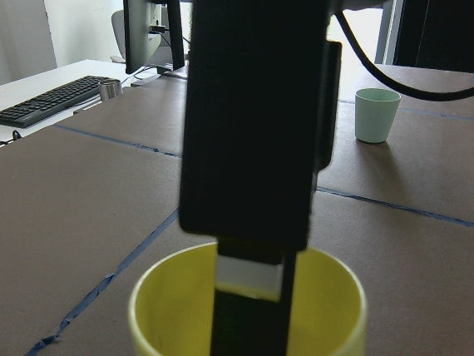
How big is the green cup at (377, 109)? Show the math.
Real size ≈ 10.2 cm
Endpoints: (377, 88), (377, 142)
Size in the image = 142 − 88 = 54 px
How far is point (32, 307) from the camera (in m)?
0.38
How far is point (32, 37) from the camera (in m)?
2.12
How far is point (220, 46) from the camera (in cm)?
10.7
